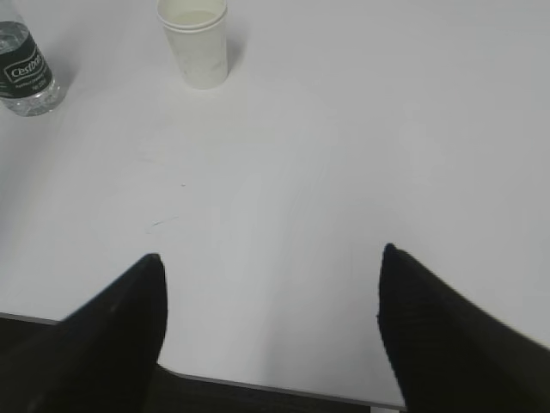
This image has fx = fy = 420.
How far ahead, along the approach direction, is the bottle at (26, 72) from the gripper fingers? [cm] Approximately 32.6 cm
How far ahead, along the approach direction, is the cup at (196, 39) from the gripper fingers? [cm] Approximately 34.7 cm
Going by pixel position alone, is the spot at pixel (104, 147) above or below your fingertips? Above
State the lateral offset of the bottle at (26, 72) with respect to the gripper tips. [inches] 9.1 in to the left
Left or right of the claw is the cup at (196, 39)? Left
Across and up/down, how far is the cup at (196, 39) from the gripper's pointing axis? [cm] 6.9 cm to the left; 3.6 cm up
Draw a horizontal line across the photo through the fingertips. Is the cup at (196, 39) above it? Yes
